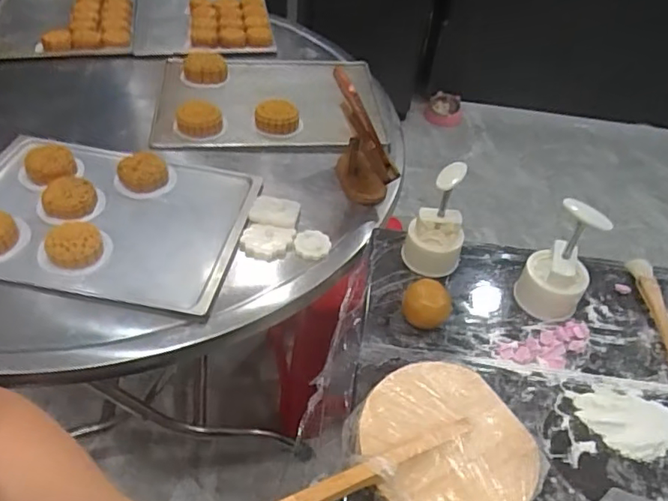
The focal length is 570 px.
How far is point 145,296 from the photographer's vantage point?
0.776 metres

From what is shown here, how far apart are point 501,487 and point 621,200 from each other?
177.8 cm

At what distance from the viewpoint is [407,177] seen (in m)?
2.234

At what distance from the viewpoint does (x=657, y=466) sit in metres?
0.624

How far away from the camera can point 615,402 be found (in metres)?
0.679

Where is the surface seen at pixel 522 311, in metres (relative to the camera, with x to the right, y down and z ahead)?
(0.258, 0.084, 0.778)

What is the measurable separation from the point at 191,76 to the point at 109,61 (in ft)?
0.749

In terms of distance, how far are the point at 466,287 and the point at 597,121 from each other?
6.313 feet

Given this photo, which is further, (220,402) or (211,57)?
(220,402)

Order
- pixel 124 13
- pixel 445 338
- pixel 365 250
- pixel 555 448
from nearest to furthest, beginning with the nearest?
pixel 555 448
pixel 445 338
pixel 365 250
pixel 124 13

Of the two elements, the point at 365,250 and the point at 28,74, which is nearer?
the point at 365,250

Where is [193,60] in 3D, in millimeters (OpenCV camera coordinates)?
(-314, -422, 1282)

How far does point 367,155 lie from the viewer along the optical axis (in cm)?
95.3

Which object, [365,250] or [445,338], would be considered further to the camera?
[365,250]

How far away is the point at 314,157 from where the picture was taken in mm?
1061

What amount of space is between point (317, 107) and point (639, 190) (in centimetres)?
155.6

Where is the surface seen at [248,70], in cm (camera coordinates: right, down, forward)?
(-18.8, -39.5, 126.3)

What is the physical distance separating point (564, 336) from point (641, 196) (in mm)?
1643

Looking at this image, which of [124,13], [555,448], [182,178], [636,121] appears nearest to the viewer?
[555,448]

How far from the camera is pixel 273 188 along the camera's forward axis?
1008 millimetres

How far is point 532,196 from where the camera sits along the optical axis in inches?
90.90

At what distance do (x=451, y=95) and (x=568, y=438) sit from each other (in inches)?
83.24

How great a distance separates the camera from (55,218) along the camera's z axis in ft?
2.891
